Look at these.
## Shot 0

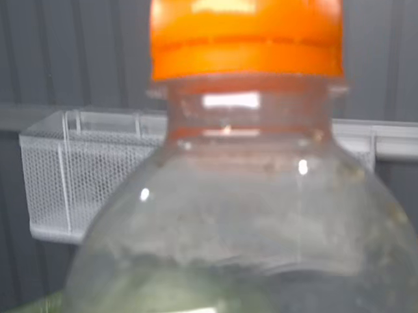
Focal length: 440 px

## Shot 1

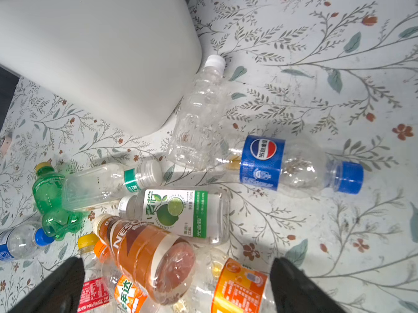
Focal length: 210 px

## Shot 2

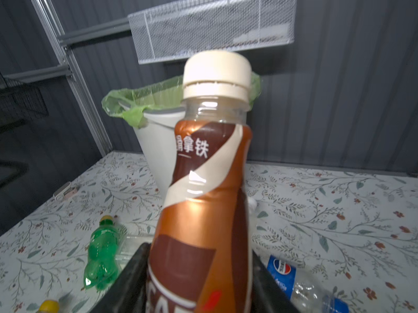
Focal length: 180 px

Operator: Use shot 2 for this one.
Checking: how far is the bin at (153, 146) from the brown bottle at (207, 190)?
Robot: 27.9cm
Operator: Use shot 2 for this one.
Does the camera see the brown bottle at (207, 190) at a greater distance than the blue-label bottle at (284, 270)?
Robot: no
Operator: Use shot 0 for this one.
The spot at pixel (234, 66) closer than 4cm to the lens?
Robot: no
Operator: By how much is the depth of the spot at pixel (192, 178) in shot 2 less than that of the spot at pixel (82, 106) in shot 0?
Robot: 55.2cm
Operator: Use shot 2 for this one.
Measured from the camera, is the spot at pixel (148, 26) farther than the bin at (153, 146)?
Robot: yes
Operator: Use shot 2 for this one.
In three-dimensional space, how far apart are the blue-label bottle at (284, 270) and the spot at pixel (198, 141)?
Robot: 31.7cm
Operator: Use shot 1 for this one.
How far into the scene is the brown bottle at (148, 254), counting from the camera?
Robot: 18.7cm
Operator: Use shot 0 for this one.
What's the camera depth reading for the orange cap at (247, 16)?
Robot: 7.0cm
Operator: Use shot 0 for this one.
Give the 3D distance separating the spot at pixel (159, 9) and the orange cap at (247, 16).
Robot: 1.7cm
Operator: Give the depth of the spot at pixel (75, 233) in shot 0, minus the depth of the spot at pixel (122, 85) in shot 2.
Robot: -16.9cm
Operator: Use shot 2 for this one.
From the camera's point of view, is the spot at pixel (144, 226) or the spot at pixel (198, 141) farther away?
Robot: the spot at pixel (144, 226)
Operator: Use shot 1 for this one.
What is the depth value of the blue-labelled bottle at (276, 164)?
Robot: 23.3cm
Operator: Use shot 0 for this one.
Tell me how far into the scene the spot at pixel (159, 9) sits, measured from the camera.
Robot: 7.9cm
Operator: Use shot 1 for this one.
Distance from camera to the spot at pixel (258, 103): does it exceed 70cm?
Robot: no
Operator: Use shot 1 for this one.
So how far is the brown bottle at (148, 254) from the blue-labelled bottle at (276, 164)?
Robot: 15.4cm
